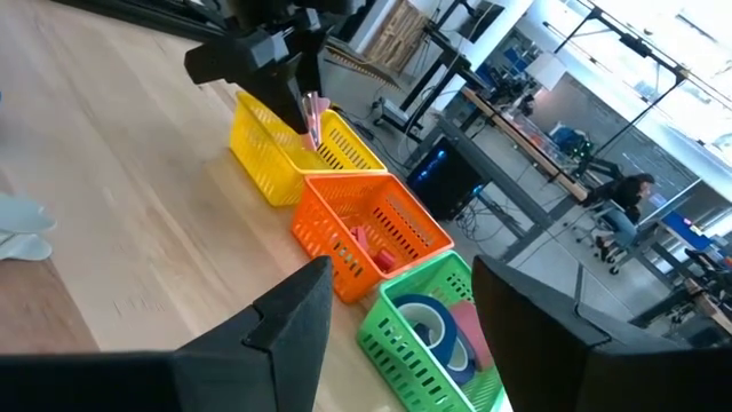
Projected onto the approach axis, the distance from the fingertips to the green basket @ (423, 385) comes to 0.103 m.
The hand-frame displacement from the fingertips to the blue tape roll @ (420, 308) is 0.027 m right, 0.131 m down and 0.161 m forward.
The lateral offset of the green basket from the gripper fingertips is 0.024 m right.
